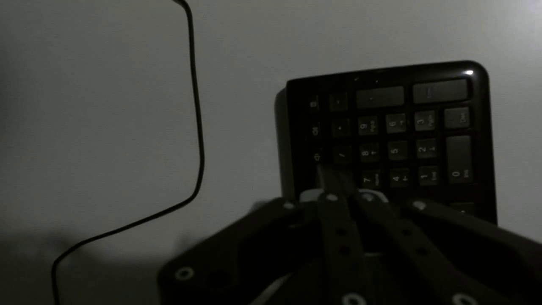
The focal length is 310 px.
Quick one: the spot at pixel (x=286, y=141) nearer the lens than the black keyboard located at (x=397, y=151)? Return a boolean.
false
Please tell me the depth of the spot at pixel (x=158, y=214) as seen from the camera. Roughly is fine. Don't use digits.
two hundred eighty-nine millimetres
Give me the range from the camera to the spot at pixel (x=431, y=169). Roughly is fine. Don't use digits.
two hundred fifteen millimetres
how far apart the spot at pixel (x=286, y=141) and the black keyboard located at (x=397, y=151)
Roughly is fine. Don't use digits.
eighty-six millimetres
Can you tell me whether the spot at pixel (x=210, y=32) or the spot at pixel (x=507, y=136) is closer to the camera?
the spot at pixel (x=507, y=136)
